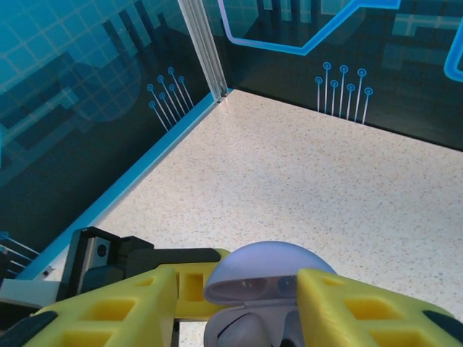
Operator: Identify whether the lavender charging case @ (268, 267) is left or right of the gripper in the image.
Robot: Right
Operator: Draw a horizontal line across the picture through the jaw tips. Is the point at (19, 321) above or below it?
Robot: Below
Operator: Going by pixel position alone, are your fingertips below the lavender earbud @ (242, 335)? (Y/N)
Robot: N
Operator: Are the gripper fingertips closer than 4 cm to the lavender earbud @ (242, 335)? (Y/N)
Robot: Y
